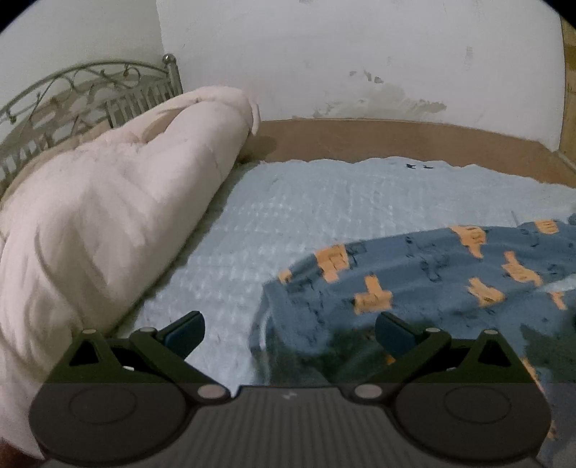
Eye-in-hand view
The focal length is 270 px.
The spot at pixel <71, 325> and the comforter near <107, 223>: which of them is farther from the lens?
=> The comforter near <107, 223> is further.
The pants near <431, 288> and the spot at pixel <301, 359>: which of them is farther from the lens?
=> The pants near <431, 288> is further.
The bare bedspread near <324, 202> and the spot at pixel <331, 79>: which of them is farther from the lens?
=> The spot at pixel <331, 79> is further.
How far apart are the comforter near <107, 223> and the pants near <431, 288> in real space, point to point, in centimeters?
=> Approximately 39.8 centimeters.
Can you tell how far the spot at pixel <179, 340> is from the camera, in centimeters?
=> About 10.8 centimeters from the camera.
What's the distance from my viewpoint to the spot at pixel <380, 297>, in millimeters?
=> Looks like 257 millimeters.
